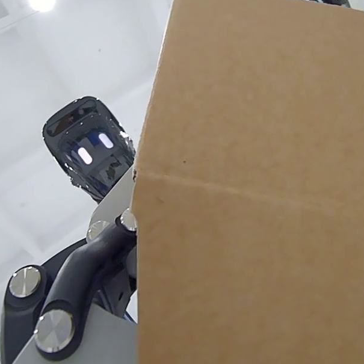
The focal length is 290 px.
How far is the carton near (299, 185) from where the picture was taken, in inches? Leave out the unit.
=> 2.2
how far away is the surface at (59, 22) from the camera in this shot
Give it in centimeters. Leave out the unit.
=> 325.4
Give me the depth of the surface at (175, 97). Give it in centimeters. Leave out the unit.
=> 6.1
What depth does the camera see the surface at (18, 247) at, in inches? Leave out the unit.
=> 179.5
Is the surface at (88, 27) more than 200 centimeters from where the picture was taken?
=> Yes
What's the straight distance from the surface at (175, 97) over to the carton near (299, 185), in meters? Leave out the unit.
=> 0.031
